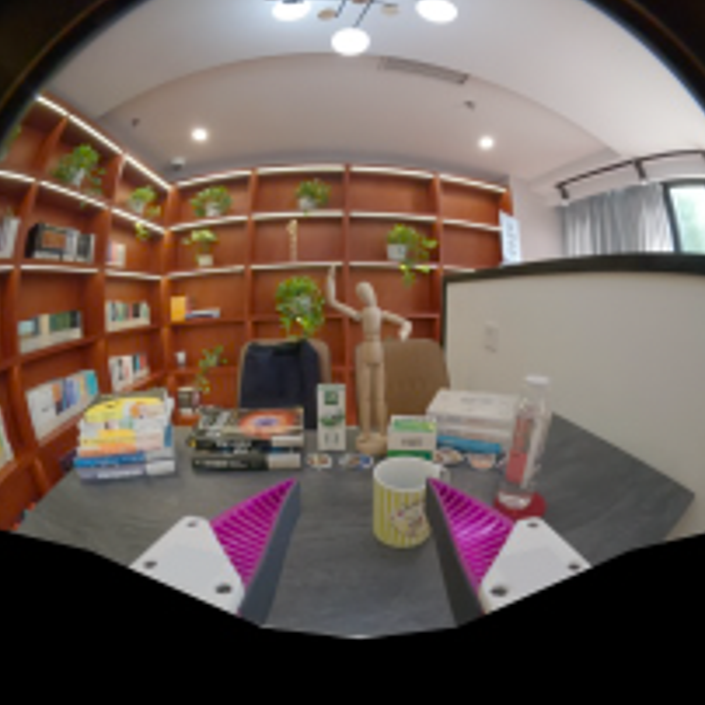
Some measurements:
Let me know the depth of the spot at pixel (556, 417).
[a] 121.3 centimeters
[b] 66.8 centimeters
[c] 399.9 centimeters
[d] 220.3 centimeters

[b] 66.8 centimeters

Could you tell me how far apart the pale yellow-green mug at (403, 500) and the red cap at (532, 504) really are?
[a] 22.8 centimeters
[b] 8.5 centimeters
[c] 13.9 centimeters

[a] 22.8 centimeters

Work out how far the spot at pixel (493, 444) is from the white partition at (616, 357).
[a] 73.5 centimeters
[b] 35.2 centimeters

[b] 35.2 centimeters

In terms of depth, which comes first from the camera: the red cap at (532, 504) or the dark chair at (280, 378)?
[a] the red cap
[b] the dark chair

[a] the red cap

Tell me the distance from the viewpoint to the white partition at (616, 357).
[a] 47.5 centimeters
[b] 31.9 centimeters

[a] 47.5 centimeters

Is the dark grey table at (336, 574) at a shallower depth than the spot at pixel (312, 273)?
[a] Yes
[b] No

[a] Yes

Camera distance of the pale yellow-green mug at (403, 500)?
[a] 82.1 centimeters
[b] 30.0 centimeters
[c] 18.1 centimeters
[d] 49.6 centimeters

[b] 30.0 centimeters

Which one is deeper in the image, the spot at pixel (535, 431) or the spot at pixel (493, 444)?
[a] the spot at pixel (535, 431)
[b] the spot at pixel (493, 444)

[b] the spot at pixel (493, 444)

